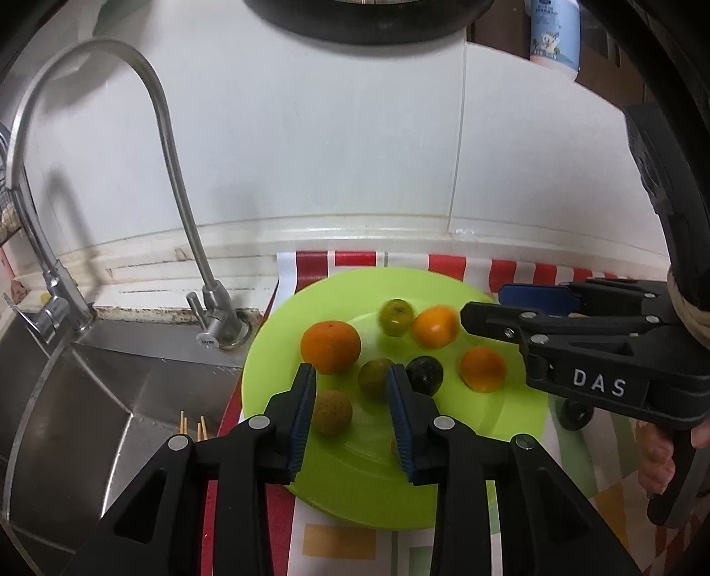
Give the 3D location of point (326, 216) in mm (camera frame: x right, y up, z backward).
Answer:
(-29, 73, -274)

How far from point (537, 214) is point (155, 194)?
442 millimetres

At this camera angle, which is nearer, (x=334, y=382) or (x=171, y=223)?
(x=334, y=382)

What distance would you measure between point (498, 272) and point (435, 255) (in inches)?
3.08

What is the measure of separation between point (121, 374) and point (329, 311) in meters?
0.241

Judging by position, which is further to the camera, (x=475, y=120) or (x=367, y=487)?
(x=475, y=120)

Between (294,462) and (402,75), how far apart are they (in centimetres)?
26.9

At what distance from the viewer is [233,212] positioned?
268 mm

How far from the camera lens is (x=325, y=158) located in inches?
9.30

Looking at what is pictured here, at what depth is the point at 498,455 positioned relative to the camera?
0.062 meters

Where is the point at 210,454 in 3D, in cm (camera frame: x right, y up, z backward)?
(-4.4, -5.0, -6.4)

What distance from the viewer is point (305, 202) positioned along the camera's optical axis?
0.265m

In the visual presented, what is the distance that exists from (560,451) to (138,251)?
0.492 m

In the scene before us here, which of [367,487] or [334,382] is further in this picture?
[334,382]

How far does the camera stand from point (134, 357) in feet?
0.733

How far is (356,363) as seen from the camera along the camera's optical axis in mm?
199

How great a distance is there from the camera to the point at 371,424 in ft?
0.529

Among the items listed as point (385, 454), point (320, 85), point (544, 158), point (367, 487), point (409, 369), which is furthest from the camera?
point (544, 158)

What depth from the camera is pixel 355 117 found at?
21.1 cm

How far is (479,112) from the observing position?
0.199 metres

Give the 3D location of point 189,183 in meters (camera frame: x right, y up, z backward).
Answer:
(-0.177, 0.115, -0.243)

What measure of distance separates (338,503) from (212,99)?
1.070 ft

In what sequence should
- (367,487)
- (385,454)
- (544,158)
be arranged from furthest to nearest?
(544,158) → (385,454) → (367,487)
